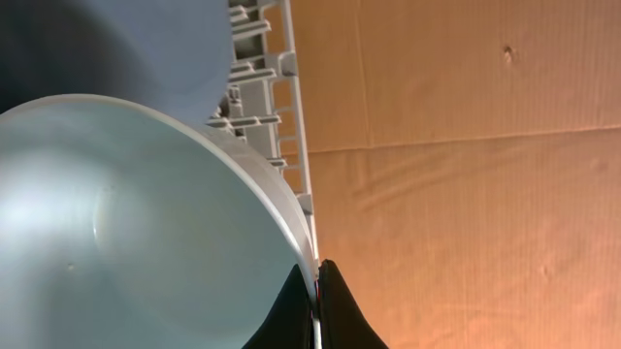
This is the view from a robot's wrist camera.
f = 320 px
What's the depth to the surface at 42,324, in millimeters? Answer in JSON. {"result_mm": 126}
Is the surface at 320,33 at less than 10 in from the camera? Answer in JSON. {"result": false}
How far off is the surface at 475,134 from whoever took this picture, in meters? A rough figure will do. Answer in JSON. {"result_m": 0.45}
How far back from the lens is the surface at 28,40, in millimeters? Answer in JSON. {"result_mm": 137}
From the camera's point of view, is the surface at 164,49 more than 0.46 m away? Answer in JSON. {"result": false}
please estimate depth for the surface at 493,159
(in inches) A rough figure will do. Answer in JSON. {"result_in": 18}
